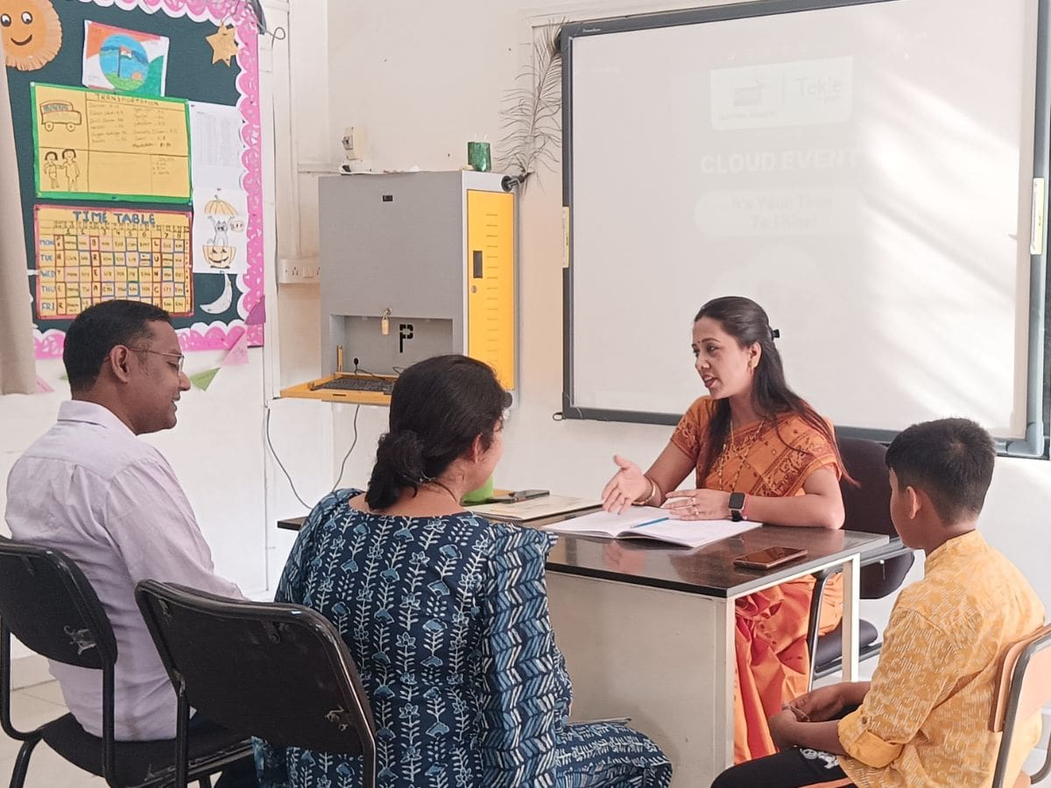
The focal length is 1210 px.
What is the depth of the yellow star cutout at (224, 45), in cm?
448.0
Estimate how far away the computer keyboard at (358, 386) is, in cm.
441.8
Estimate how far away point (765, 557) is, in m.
2.193
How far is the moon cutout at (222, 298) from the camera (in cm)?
455.9
